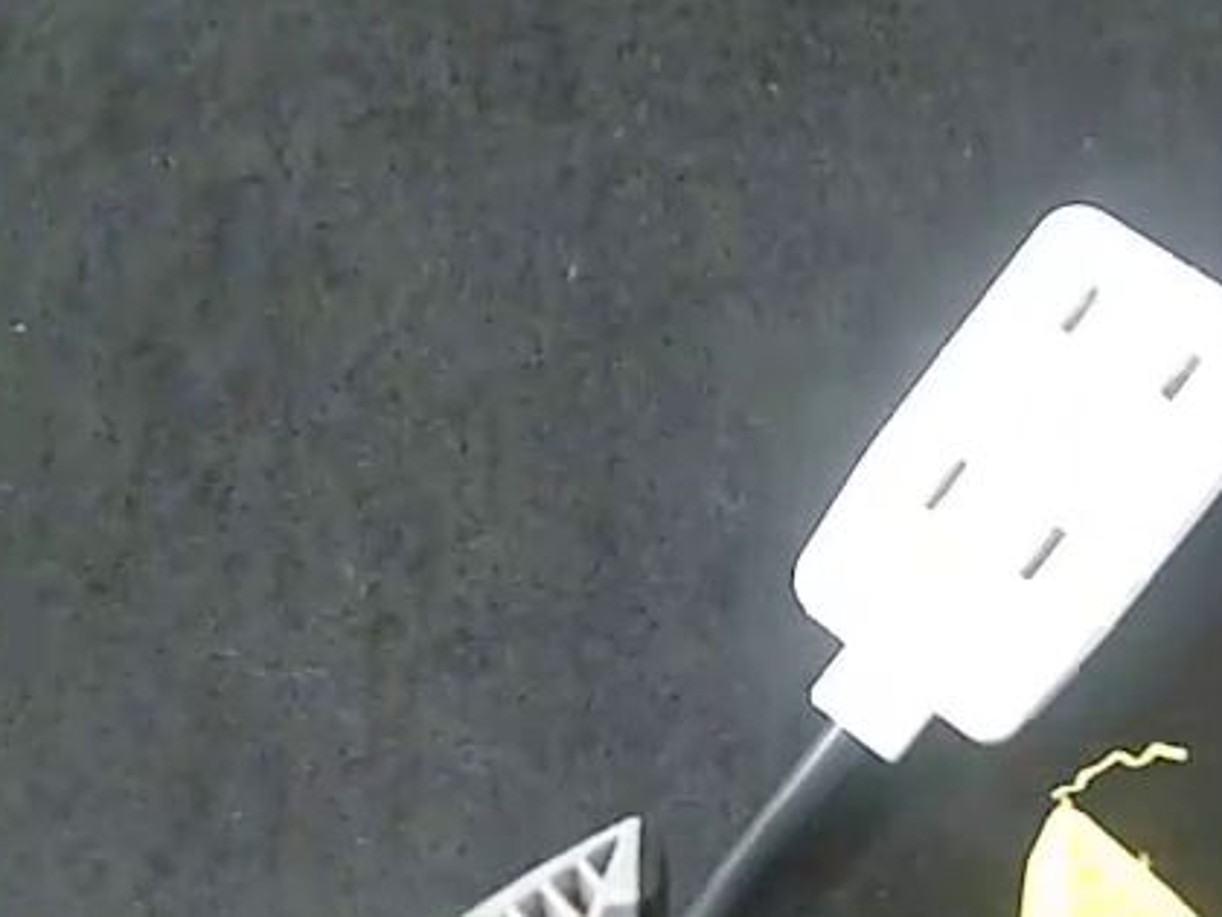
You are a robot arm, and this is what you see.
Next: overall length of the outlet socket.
56 millimetres.
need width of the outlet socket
30 millimetres.
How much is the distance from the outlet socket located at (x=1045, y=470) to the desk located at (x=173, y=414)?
112 millimetres.
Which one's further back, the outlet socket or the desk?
The desk.
